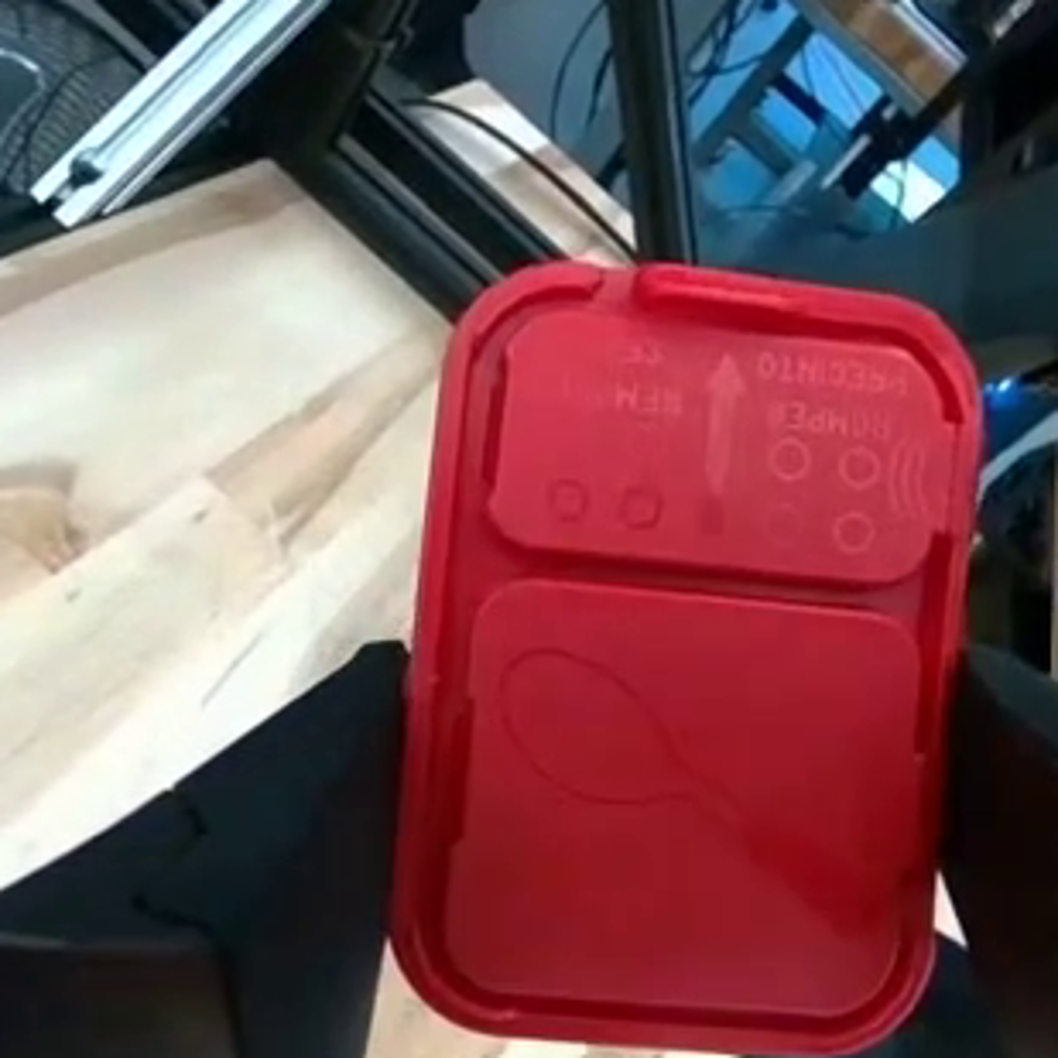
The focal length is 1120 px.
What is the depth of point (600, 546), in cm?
9.4
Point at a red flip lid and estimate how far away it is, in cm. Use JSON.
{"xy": [683, 641], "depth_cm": 9.4}
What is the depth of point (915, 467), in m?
0.10
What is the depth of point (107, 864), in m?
0.06
